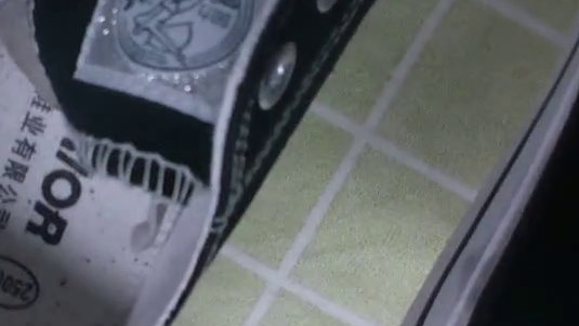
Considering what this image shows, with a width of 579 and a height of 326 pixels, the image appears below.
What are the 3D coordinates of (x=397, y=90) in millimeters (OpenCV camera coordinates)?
(24, -16, 226)

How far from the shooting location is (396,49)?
224mm

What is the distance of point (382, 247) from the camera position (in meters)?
0.232

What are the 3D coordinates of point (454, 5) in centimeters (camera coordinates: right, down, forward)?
(3.6, -3.5, 22.2)

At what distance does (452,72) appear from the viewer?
0.225 m

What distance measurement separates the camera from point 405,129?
22.7 centimetres

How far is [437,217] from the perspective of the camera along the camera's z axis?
231mm

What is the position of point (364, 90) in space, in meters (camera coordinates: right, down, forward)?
(0.017, -0.016, 0.226)

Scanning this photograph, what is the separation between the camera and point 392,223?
9.09 inches

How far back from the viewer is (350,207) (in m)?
0.230

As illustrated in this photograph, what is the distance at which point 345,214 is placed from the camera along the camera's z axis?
23.1 cm

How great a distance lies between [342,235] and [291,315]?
2.3cm

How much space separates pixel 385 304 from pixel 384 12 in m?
0.068

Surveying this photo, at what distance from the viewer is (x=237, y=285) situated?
0.233 m
